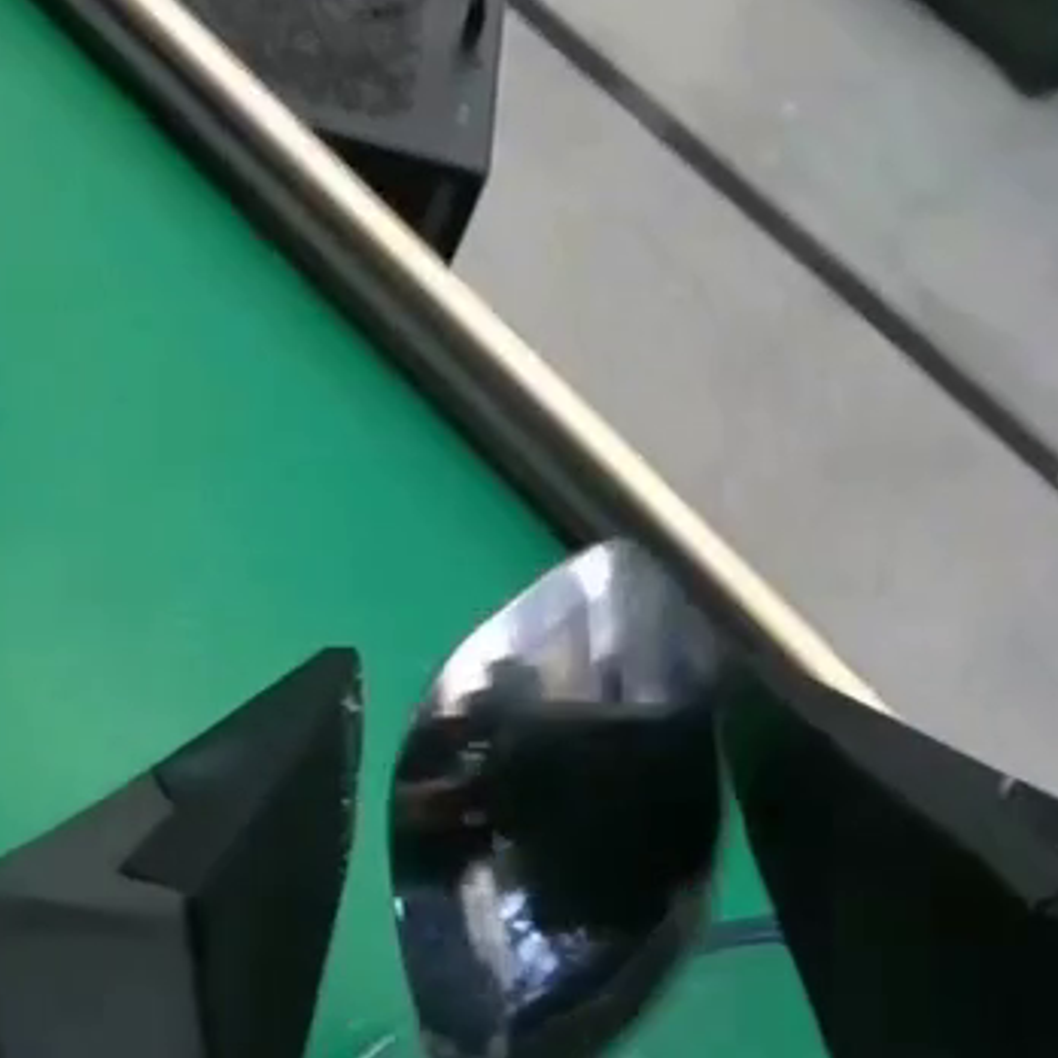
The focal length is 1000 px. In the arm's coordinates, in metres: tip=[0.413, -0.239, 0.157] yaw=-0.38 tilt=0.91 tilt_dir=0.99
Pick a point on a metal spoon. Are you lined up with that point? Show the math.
Metal spoon: at (554, 779)
Spot straight below the gripper: (547, 696)
Error right in the picture ≈ 0.000 m
Error up in the picture ≈ -0.010 m
Picture right, in the arm's axes = (cos(yaw), sin(yaw)) = (cos(-0.38), sin(-0.38)) = (0.929, -0.371)
Picture up, in the arm's axes = (-sin(yaw), cos(yaw)) = (0.371, 0.929)
Move = error right · picture right + error up · picture up = 0.000 · (0.929, -0.371) + (-0.010) · (0.371, 0.929) = (-0.004, -0.009) m
Target = tip + move = (0.413, -0.239) + (-0.004, -0.009) = (0.409, -0.248) m
Length of the move = √((-0.004)² + (-0.009)²) = 0.010 m
Lined up (within 0.02 m)? 0.010 < 0.02, so yes
